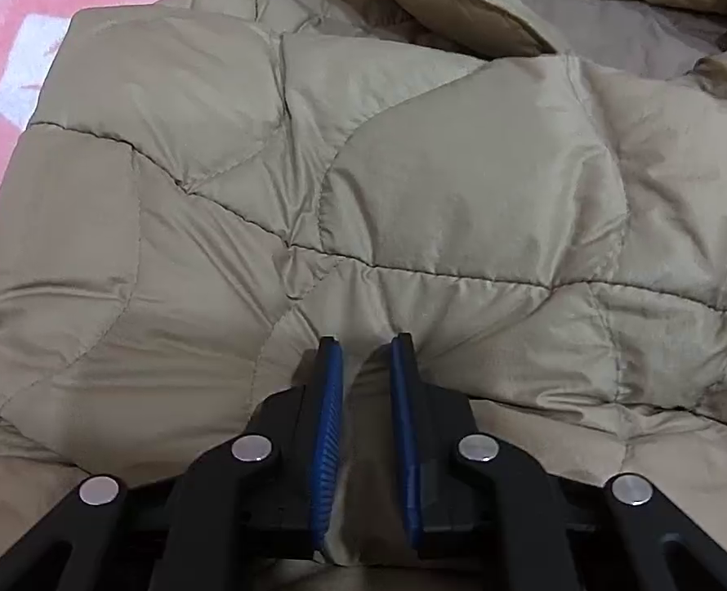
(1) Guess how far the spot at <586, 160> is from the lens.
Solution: 11.4 centimeters.
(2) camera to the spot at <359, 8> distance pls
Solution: 19.2 centimeters.
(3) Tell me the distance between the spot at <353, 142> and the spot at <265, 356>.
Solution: 6.5 centimeters.
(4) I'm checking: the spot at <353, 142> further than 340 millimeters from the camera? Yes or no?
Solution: No.
